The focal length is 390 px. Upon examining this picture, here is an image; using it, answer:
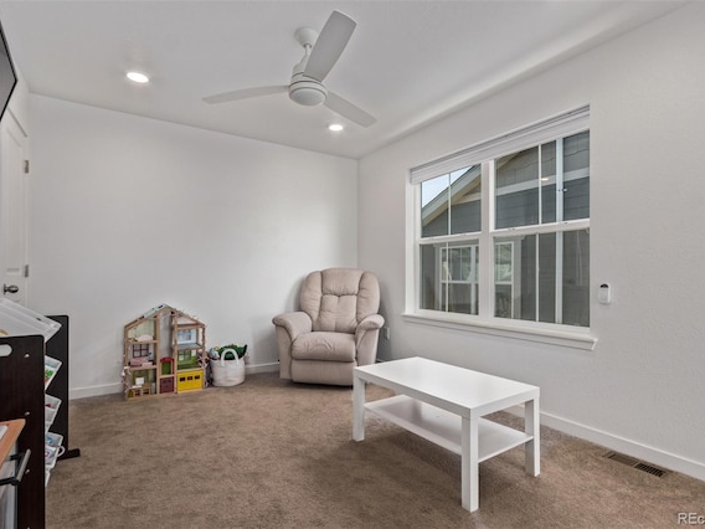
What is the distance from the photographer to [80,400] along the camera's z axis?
336cm

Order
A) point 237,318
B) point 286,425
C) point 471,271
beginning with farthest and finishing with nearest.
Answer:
point 237,318
point 471,271
point 286,425

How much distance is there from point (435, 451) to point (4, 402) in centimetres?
206

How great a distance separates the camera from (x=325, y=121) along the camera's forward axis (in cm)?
375

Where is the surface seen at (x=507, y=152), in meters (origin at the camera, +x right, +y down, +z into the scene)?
(1.24, -0.90, 3.13)

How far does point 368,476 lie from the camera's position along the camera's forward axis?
2071mm

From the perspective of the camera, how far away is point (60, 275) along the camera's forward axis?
3390 millimetres

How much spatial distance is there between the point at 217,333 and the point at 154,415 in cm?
114

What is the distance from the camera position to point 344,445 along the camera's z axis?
95.9 inches

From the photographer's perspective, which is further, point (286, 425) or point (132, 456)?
point (286, 425)

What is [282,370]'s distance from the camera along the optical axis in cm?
373

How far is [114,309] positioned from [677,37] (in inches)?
178

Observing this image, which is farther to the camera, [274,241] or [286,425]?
[274,241]

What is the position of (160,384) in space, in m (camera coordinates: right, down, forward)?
(-1.68, 1.05, 3.50)

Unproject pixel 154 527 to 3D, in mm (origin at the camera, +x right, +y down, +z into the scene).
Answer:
(-837, 1112, 1685)

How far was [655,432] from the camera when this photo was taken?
7.13ft

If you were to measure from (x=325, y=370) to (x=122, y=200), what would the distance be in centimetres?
243

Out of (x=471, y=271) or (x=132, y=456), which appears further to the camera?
(x=471, y=271)

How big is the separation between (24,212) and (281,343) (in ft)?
7.52

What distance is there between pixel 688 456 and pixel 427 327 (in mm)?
2091

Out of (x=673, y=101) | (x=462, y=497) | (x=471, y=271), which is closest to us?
(x=462, y=497)

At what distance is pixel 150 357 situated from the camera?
11.9 ft

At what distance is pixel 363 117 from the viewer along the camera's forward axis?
8.51 ft
